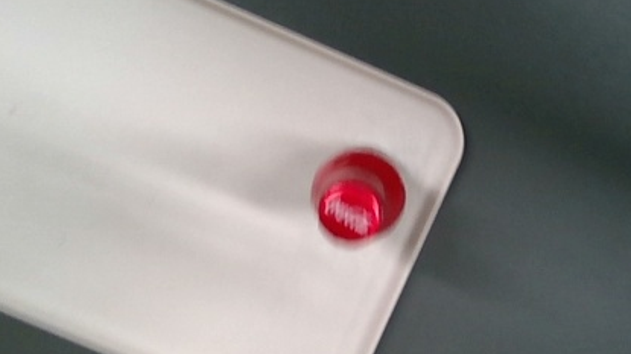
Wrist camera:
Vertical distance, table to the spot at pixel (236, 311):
0.0 cm.
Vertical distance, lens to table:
42.8 cm.
